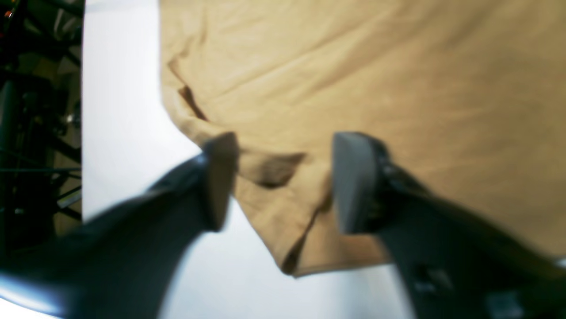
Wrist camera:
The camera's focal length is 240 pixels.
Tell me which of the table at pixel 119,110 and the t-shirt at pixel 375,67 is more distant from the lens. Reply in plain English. Comparing the table at pixel 119,110 with the t-shirt at pixel 375,67, the object at greater depth is the table.
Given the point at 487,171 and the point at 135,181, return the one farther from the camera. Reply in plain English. Of the point at 487,171 and the point at 135,181, the more remote from the camera is the point at 135,181.
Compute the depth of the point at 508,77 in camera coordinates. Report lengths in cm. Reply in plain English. The point at 508,77 lies at roughly 13.3 cm from the camera.
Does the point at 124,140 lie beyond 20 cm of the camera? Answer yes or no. Yes.
